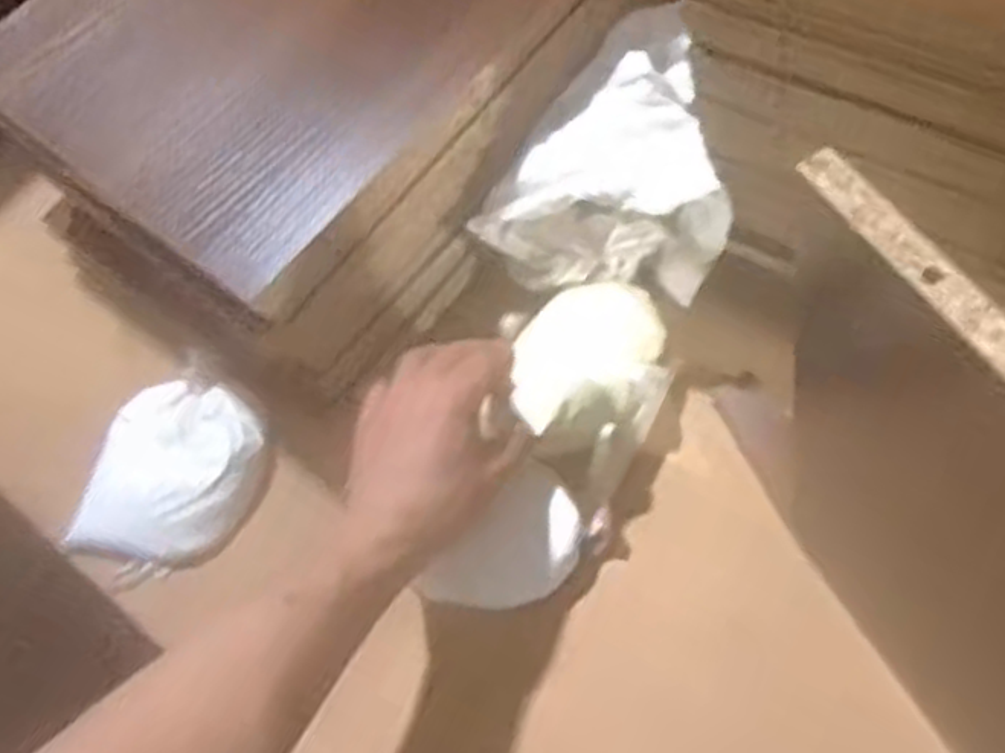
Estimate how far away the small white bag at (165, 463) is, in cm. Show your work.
Edge pixels: (218, 384), (144, 566)
Real size ≈ 12.9 cm
Size in the image = √((218 − 144)² + (566 − 384)²) = 196 px
Focal length ≈ 1030 px
Distance from the camera = focal length × real size ÷ size in the image = 1030 × 12.9 ÷ 196 = 67.8 cm
